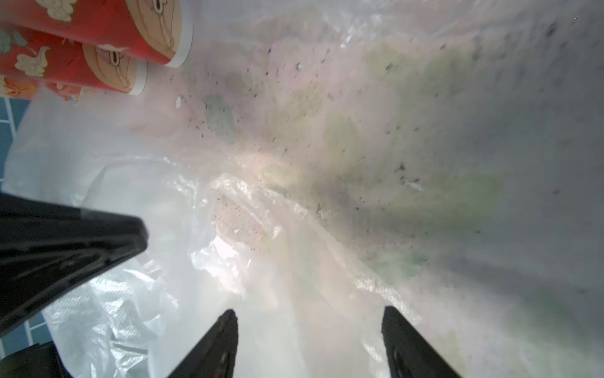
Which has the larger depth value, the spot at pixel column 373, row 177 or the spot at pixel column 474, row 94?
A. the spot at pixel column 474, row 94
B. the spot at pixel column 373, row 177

B

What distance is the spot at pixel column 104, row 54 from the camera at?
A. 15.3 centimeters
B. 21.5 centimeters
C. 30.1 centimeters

B

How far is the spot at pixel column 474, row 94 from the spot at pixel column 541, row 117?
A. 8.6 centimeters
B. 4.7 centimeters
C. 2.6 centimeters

C

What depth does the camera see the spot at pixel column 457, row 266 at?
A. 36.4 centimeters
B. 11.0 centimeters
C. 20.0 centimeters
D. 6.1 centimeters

B

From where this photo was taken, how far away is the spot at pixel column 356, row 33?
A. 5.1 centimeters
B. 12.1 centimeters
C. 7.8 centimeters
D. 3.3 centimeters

B

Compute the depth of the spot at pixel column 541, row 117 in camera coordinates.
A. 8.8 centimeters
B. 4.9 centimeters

A

